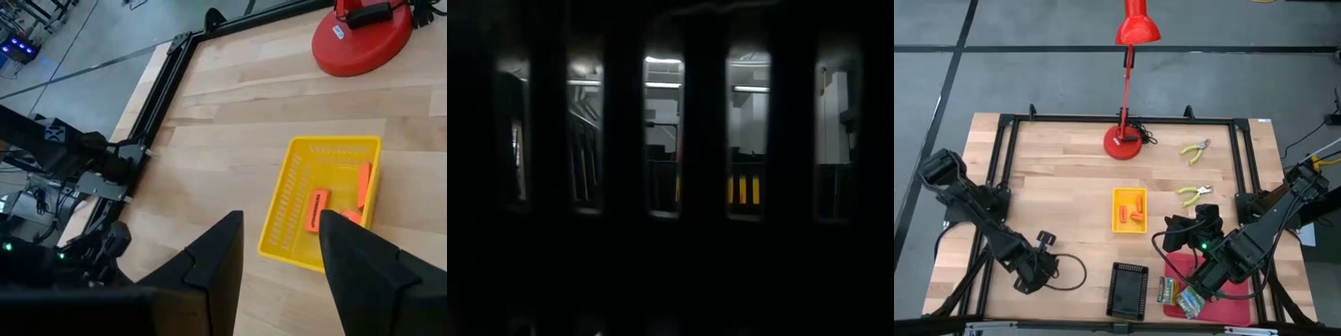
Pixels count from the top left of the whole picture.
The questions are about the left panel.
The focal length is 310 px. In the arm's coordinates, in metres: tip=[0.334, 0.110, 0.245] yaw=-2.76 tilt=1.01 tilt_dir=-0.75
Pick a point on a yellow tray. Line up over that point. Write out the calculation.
Yellow tray: pixel (334, 196)
Where the gripper would land: (418, 300)
Error right in the image ≈ -0.069 m
Error up in the image ≈ 0.128 m
Image right, in the arm's axes = (cos(yaw), sin(yaw)) = (cos(-2.76), sin(-2.76)) = (-0.928, -0.372)
Image up, in the arm's axes = (-sin(yaw), cos(yaw)) = (0.372, -0.928)
Move = error right × image right + error up × image up = -0.069 × (-0.928, -0.372) + 0.128 × (0.372, -0.928) = (0.112, -0.093) m
Target = tip + move = (0.334, 0.110) + (0.112, -0.093) = (0.446, 0.017) m
Length of the move = √(0.112² + (-0.093)²) = 0.146 m
Lined up before moving (within 0.02 m)? 0.146 ≥ 0.02, so no
